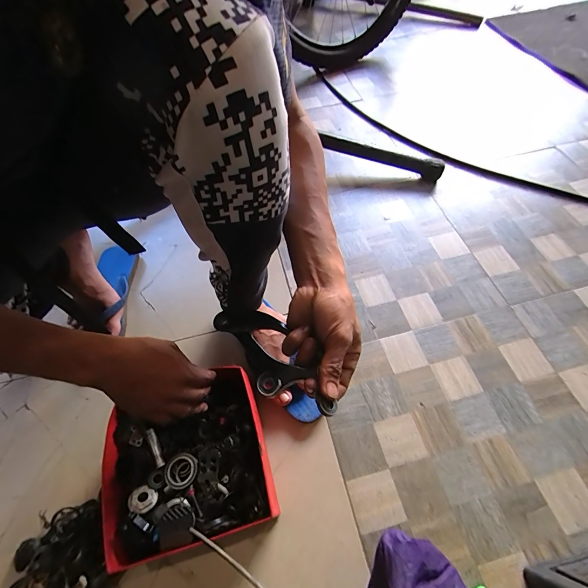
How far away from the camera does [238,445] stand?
0.454 metres

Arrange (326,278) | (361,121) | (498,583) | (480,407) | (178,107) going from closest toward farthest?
(178,107) → (326,278) → (498,583) → (480,407) → (361,121)

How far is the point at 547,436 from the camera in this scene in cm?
48.0

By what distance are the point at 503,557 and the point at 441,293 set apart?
0.408 metres

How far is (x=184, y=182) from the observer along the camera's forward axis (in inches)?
9.86

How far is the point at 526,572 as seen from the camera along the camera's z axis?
0.397 m

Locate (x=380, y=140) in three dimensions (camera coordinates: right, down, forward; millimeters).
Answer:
(257, -458, 934)

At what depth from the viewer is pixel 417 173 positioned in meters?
0.781

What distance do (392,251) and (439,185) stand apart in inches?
10.78

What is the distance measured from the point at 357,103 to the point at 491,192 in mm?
530

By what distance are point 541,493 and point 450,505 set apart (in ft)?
0.435

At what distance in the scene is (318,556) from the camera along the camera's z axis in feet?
1.376

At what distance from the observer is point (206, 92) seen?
18.9 centimetres

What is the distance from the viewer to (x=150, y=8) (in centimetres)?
16.7

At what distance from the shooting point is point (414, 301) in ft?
2.031

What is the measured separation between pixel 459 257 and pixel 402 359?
275mm

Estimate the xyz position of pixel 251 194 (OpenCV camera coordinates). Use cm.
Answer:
(-3.6, -8.4, 26.4)

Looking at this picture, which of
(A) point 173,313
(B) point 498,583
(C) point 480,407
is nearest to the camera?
(B) point 498,583

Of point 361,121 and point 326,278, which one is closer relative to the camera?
point 326,278

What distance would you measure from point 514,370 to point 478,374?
0.063 meters

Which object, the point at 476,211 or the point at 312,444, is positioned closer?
the point at 312,444

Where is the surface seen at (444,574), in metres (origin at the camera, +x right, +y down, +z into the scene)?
(0.156, 0.291, 0.324)
